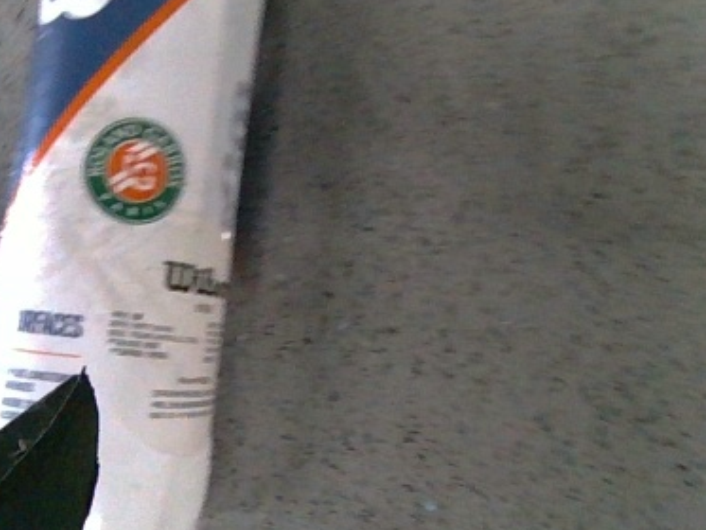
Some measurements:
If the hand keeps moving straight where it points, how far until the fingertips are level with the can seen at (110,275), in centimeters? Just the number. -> 10
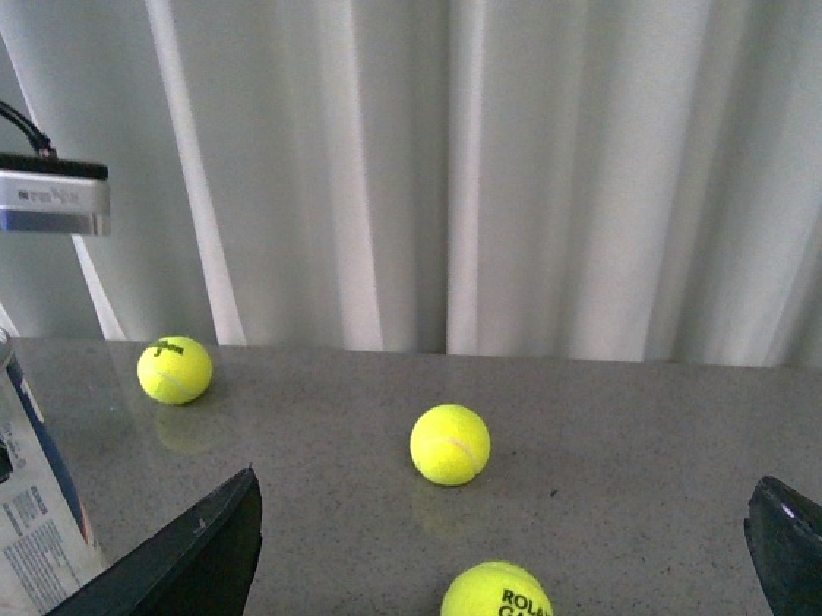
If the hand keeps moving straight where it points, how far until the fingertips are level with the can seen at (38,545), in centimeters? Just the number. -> 11
